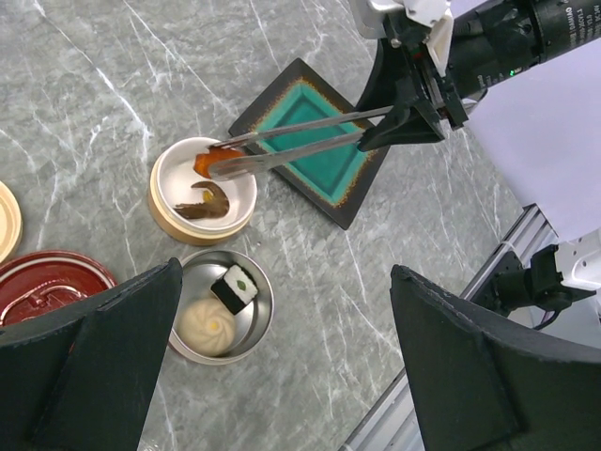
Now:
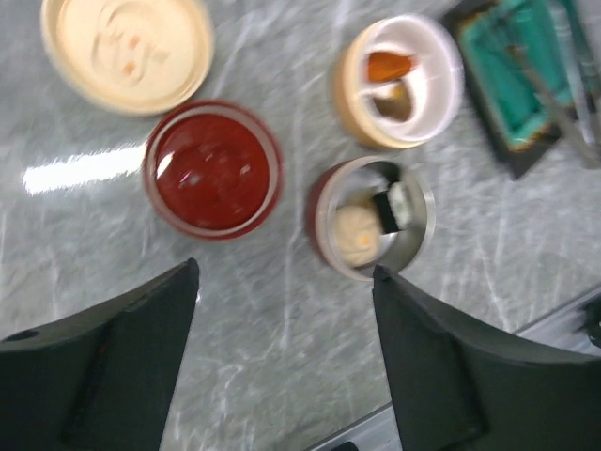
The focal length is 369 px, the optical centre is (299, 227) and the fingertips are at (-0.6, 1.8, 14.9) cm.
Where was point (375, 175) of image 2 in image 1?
[212, 266]
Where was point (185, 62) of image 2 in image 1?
out of view
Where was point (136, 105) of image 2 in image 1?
out of view
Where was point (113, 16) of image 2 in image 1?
out of view
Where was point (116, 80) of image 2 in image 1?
out of view
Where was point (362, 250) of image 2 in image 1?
[215, 335]
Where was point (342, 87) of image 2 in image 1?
[154, 206]
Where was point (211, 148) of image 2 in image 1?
[41, 295]
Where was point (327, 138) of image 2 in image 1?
[162, 250]
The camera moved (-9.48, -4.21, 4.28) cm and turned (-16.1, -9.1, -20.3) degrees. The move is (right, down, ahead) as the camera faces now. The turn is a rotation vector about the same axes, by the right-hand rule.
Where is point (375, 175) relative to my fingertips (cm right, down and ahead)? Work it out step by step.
In image 1: (212, 266)
Lens distortion: small
Without the rotation = (212, 266) rotated by (16.1, 9.1, 20.3) degrees = (280, 141)
Parallax in x = 280 − 375 = -95 px
Pixels from centre = 280 − 299 = -19 px
Depth = (focal length × move right − pixels from centre × move ahead) / parallax = (369 × (-9.48) − (-19) × 4.28) / (-95) = (-3498.12 − (-81.32)) / (-95) = -3416.8 / (-95) = 36.0 cm
Right of the camera = (x − centre x) × depth / focal length = (375 − 299) × 36.0 / 369 = 7.4 cm
Down from the camera = (y − centre y) × depth / focal length = (175 − 227) × 36.0 / 369 = -5.1 cm
Offset = (right, down, depth) − fingertips = (7.4, -5.1, 36.0) − (-0.6, 1.8, 14.9) = (8.0, -6.9, 21.1) cm
Would closing now pinch that exact spot? no
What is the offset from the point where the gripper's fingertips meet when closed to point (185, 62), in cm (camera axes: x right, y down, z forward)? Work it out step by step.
In image 1: out of view, so can't triangulate
Depth ≈ 29.9 cm
Right of the camera = (x − centre x) × depth / focal length = (185 − 299) × 29.9 / 369 = -9.2 cm
Down from the camera = (y − centre y) × depth / focal length = (62 − 227) × 29.9 / 369 = -13.4 cm
Offset = (right, down, depth) − fingertips = (-9.2, -13.4, 29.9) − (-0.6, 1.8, 14.9) = (-8.6, -15.2, 15.0) cm
Would closing now pinch that exact spot? no
